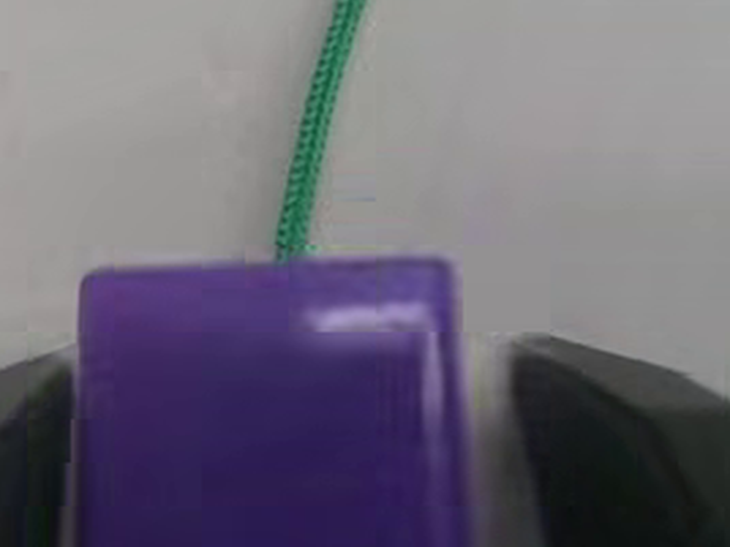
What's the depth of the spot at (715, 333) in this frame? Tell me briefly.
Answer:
Measured from the camera, the spot at (715, 333) is 10.8 cm away.
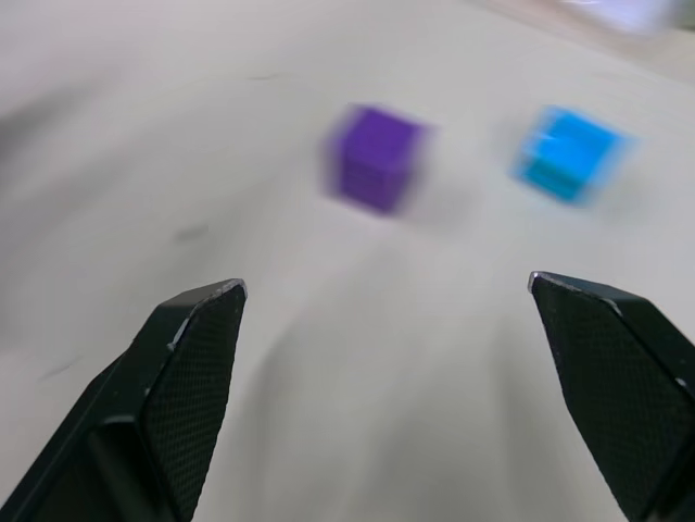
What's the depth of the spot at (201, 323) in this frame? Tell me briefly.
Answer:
Measured from the camera, the spot at (201, 323) is 7.4 cm away.
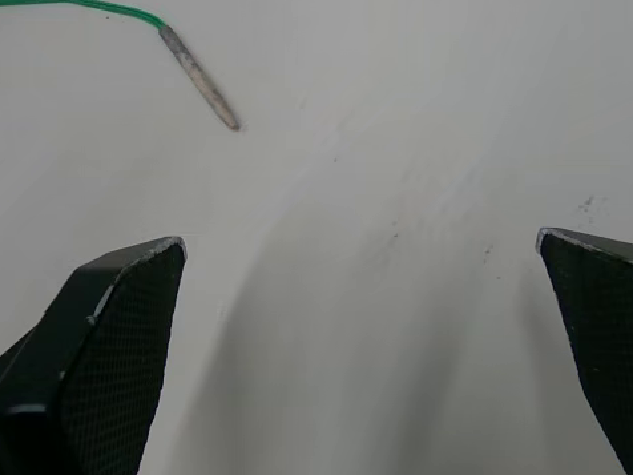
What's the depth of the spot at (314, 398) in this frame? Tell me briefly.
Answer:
Measured from the camera, the spot at (314, 398) is 13.1 cm away.
